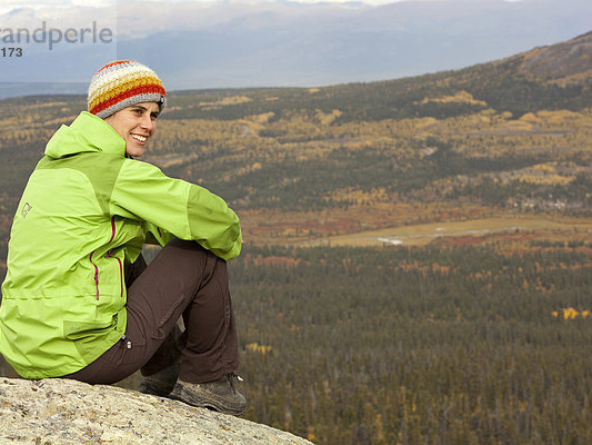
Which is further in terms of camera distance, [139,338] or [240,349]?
[240,349]

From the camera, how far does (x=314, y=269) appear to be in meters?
26.3

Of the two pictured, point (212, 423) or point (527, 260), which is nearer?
point (212, 423)

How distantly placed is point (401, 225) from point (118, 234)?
118 ft

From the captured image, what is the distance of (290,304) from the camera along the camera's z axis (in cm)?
2099

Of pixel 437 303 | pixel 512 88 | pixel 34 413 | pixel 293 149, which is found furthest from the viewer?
pixel 512 88

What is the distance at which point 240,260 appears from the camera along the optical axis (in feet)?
95.0

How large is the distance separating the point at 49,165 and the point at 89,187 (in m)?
0.40

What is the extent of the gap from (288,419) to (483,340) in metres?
6.87

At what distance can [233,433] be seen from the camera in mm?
4643

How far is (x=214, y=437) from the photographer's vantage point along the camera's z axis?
4379mm

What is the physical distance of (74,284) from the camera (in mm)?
4183

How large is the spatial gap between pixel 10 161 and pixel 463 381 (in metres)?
52.8

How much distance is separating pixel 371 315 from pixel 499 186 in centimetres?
2969

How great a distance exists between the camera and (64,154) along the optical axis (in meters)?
4.37

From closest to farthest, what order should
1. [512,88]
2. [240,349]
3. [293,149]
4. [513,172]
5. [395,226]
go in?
[240,349]
[395,226]
[513,172]
[293,149]
[512,88]

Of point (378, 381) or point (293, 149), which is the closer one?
point (378, 381)

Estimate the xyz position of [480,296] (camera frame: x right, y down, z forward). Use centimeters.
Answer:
(505, 203, 2145)

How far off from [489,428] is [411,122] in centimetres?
6051

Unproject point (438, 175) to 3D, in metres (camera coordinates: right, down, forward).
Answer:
(9.39, -3.12, 51.61)

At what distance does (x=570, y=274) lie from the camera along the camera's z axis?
24.1 meters

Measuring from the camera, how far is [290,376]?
13.1 m

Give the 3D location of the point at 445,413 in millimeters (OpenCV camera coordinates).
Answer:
(2075, 2637, 10820)
